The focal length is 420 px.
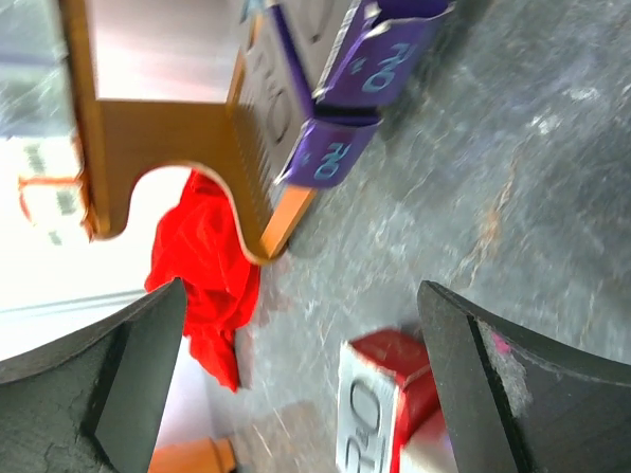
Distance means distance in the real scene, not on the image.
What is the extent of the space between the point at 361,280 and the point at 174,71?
34.3 cm

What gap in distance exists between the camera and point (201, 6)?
0.40 metres

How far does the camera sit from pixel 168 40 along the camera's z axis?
42.5 cm

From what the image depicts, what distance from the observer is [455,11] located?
187mm

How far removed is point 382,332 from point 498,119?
12.7cm

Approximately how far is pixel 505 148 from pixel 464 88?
1.43 inches

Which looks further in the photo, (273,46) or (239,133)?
(239,133)

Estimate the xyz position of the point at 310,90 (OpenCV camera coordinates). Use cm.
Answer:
(-0.2, -6.6, 18.6)

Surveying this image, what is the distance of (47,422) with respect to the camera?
0.07 meters

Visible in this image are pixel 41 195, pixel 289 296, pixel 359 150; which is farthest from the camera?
pixel 289 296

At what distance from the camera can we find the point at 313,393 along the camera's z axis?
36.9 centimetres

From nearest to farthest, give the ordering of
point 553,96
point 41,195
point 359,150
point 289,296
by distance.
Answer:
point 553,96 < point 359,150 < point 41,195 < point 289,296

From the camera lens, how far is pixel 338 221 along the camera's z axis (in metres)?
0.30

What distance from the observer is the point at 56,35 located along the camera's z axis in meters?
0.16

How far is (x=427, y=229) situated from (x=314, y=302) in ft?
0.51

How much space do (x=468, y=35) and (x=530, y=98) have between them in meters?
0.04

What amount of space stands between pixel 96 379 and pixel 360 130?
147 mm

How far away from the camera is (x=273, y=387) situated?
46.9cm

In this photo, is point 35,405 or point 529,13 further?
point 529,13

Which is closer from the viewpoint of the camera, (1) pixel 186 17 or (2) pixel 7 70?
(2) pixel 7 70

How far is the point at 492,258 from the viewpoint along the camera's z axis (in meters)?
0.18

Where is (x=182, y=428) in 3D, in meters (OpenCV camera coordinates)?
(-0.287, 0.415, 0.886)

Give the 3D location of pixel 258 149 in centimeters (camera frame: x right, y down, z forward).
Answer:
(-5.5, -8.4, 39.8)
